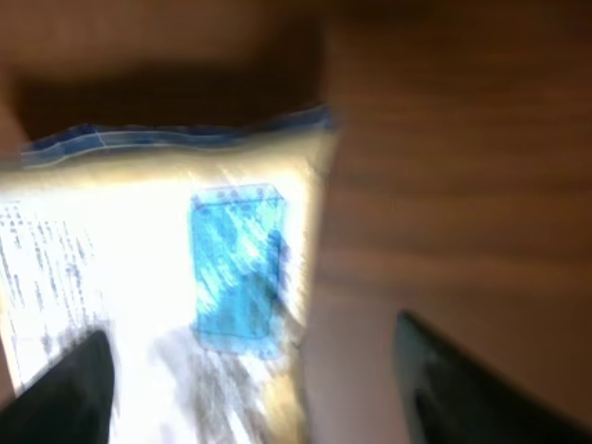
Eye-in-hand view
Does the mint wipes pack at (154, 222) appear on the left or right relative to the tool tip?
left
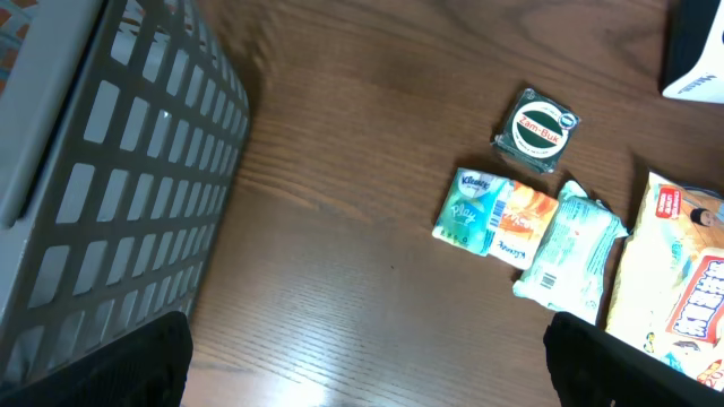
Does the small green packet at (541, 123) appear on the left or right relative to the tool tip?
right
